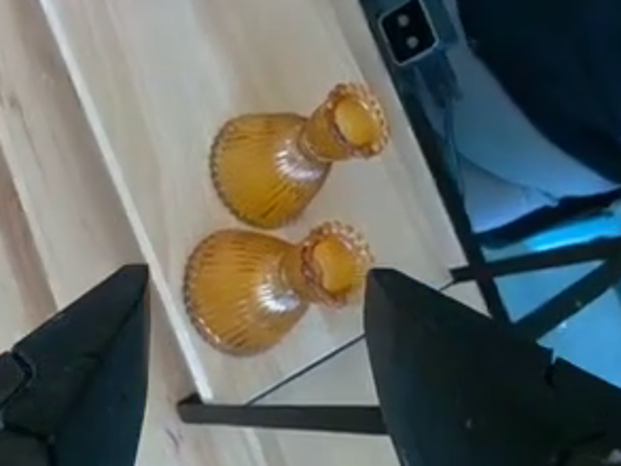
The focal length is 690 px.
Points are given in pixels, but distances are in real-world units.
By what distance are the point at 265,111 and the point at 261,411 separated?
18.6 centimetres

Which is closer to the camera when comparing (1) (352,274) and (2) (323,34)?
(1) (352,274)

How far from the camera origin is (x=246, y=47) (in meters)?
0.426

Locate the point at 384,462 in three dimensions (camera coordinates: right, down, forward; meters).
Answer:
(0.046, 0.152, 0.476)

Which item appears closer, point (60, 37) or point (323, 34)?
point (60, 37)

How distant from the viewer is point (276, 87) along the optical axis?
433 mm

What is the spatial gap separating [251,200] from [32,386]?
1.057 feet

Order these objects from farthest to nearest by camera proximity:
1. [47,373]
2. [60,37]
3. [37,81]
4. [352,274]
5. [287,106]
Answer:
[287,106] → [37,81] → [60,37] → [352,274] → [47,373]

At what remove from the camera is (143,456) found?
0.378 m

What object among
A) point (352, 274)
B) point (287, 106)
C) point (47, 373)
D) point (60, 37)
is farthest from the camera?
point (287, 106)

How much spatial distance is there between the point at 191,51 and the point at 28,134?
0.354ft

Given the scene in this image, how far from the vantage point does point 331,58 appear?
46.6 cm

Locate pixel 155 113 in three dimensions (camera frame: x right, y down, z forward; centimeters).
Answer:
(-8.8, -6.8, 37.8)

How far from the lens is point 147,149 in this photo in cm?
37.0

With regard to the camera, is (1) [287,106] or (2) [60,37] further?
(1) [287,106]

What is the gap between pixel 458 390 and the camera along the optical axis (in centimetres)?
8.1

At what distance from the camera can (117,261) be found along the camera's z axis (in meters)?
0.393

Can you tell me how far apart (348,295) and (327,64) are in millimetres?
204

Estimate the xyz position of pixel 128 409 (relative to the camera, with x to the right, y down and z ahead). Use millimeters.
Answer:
(-23, 22, 84)

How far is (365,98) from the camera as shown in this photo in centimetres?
34.4

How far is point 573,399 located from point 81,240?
13.73 inches

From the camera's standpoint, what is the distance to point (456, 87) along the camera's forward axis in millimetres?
547

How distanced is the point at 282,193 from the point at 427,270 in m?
0.135
